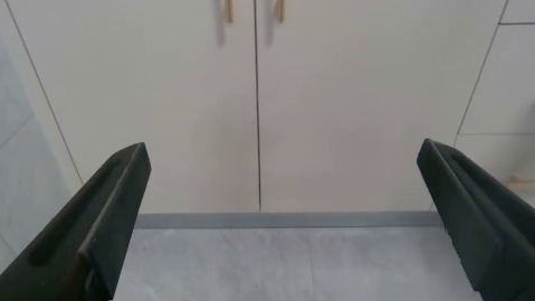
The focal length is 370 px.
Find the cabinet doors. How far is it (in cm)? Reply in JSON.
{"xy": [351, 75], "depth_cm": 67.2}
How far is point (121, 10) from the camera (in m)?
0.600
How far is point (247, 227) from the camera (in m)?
1.015
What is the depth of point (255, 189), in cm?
86.3
